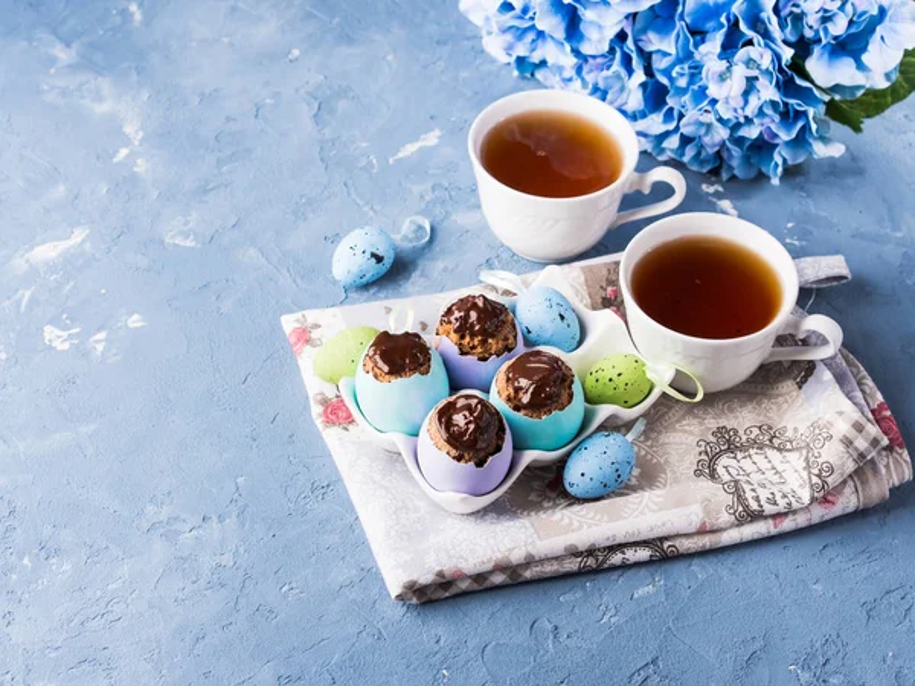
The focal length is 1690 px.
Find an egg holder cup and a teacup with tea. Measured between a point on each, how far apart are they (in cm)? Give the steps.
Egg holder cup: pixel (580, 362), depth ≈ 81.0 cm
Teacup with tea: pixel (715, 299), depth ≈ 82.1 cm
Offset in the image plane ≈ 7.3 cm
Depth offset = 82.1 − 81.0 = 1.1 cm
Straight-line distance = √(offset in the image plane² + depth offset²) = √(7.3² + 1.1²) = 7.4 cm
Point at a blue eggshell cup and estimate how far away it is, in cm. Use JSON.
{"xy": [401, 397], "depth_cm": 76.3}
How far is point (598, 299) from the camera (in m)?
0.857
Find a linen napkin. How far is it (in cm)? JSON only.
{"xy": [667, 493], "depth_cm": 76.9}
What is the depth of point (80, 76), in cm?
100.9
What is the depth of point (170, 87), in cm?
100.5
